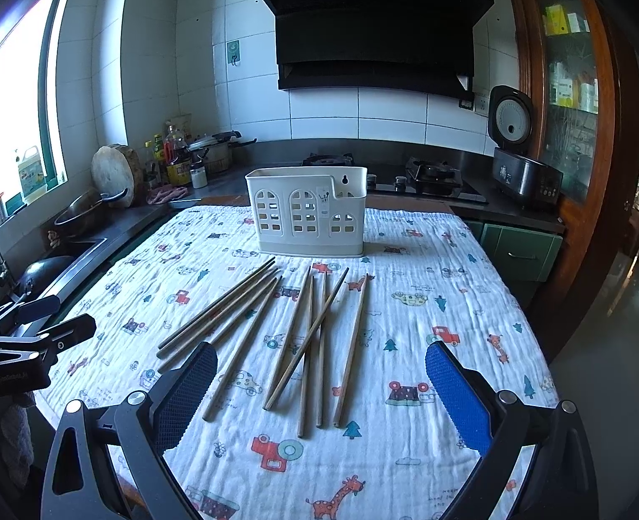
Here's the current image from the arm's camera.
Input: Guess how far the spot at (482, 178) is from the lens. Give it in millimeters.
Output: I'd say 1067 millimeters.
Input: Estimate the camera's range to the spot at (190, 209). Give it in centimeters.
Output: Roughly 70.2 centimeters.
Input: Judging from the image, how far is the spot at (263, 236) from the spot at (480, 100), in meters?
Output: Just about 1.245 meters.
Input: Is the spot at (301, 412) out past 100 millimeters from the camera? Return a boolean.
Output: True
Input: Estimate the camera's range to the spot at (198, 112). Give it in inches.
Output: Maybe 45.2 inches.
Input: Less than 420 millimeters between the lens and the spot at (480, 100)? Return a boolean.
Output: False
